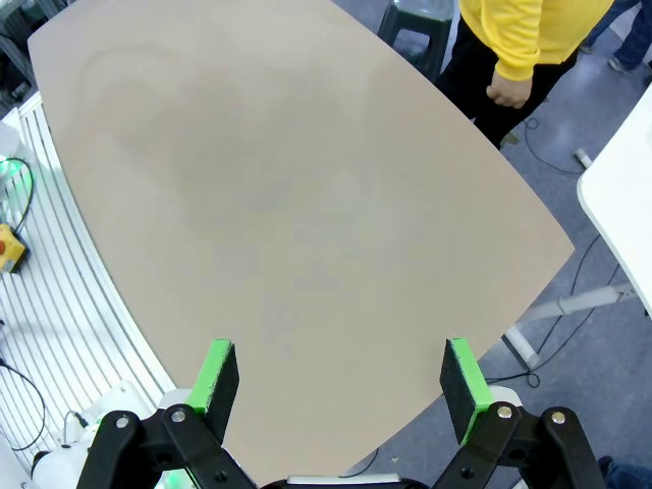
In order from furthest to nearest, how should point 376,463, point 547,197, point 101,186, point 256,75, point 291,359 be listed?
point 547,197 → point 376,463 → point 256,75 → point 101,186 → point 291,359

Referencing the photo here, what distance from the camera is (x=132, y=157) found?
53.0 centimetres

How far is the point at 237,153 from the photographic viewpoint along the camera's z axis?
0.54 meters

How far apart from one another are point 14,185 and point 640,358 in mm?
2481

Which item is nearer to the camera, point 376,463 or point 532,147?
point 376,463

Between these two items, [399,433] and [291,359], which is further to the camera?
[399,433]

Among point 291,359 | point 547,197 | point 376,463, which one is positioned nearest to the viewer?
point 291,359

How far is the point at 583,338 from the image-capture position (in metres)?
1.33

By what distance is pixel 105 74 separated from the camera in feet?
1.89

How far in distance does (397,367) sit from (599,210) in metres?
0.48

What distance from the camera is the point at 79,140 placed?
0.54 m

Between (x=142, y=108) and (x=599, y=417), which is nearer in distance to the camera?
(x=142, y=108)

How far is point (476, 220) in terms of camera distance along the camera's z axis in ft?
1.72

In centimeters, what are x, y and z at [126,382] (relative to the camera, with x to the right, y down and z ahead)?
(-35.8, 23.7, 56.3)

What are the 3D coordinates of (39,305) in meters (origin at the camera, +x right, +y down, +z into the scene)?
(-0.594, 0.115, 0.591)

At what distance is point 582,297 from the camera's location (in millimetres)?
812

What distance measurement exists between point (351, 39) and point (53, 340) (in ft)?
2.68

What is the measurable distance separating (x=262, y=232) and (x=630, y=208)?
2.270ft

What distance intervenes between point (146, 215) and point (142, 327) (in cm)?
16.5

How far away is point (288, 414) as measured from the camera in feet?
1.47

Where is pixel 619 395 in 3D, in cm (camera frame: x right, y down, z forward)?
(137.2, 68.9, 125.4)

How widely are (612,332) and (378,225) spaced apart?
5.100 feet

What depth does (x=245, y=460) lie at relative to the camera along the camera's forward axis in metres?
0.43
